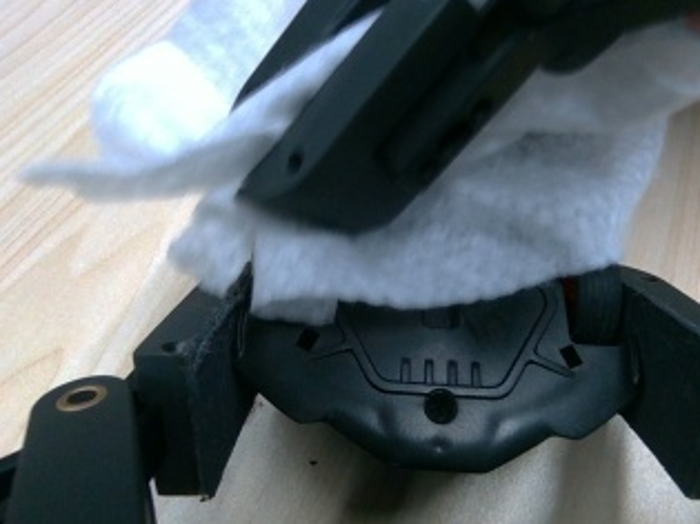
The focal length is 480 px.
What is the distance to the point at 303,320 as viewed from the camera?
0.08 metres

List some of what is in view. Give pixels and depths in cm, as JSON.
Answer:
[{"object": "white wipe", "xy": [470, 238], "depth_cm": 8.3}]

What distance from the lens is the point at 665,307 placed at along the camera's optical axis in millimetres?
67

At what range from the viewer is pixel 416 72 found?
2.39 inches

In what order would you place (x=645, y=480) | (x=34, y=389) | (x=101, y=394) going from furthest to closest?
1. (x=34, y=389)
2. (x=645, y=480)
3. (x=101, y=394)

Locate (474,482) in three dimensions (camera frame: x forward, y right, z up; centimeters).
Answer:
(9.5, 2.5, -4.5)

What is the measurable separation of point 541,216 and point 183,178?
0.187 ft

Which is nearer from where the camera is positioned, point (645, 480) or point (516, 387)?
point (516, 387)

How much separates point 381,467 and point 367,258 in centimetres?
4.9

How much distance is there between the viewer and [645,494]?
89 millimetres

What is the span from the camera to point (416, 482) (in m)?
0.10

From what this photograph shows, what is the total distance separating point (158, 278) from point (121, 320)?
0.01m

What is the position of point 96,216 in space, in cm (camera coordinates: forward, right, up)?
(14.9, -7.5, 1.4)

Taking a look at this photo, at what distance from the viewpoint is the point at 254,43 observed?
8.4 cm

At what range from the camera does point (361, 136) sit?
0.211 ft

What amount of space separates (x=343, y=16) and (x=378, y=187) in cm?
2.5

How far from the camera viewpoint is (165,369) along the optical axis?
6.3cm

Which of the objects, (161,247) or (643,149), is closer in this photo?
(643,149)
